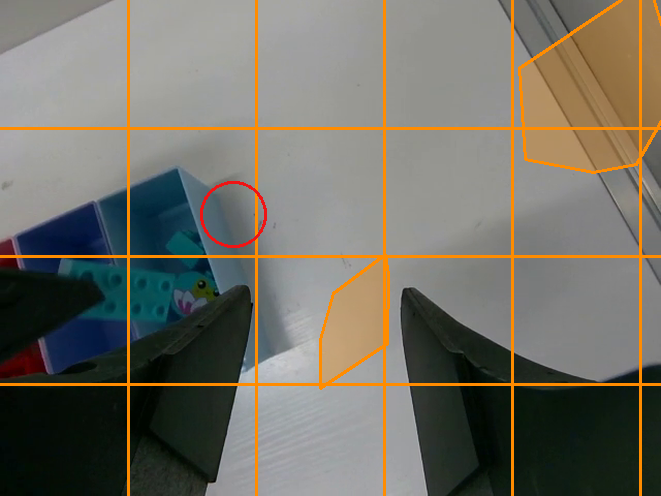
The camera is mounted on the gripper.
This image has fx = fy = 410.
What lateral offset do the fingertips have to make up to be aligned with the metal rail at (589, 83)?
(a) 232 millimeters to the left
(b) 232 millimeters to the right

(b)

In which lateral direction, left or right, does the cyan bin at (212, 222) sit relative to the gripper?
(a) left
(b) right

(a)

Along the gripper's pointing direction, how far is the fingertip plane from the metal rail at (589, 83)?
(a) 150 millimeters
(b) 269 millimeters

(b)

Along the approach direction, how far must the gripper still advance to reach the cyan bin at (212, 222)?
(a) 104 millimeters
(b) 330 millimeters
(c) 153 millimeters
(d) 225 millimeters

(c)

